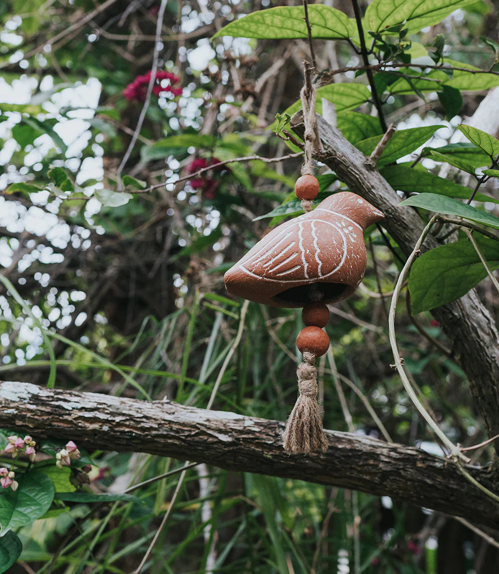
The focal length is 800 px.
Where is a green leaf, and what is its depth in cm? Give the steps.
Position in the image: (292, 23)
Edge pixels: (215, 34), (354, 22)
Size in the image = sqrt((354 - 215)**2 + (34 - 22)**2) = 140 px
Physical size ~ 10.8 cm
Depth = focal length * physical size / size in the image = 800 * 10.8 / 140 = 61.7 cm
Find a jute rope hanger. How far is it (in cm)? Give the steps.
Position in the image: (308, 386)
Edge pixels: (305, 451), (308, 64)
Size in the image = sqrt((308 - 305)**2 + (451 - 64)**2) = 387 px
Physical size ~ 25.3 cm
Depth = focal length * physical size / size in the image = 800 * 25.3 / 387 = 52.3 cm
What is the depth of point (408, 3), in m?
0.612
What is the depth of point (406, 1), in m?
0.610
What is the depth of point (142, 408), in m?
0.671
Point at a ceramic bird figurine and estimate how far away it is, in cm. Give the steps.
Position in the image: (308, 256)
Edge pixels: (233, 294), (382, 214)
Size in the image = sqrt((382 - 233)**2 + (294 - 214)**2) = 169 px
Physical size ~ 11.0 cm
Depth = focal length * physical size / size in the image = 800 * 11.0 / 169 = 52.1 cm
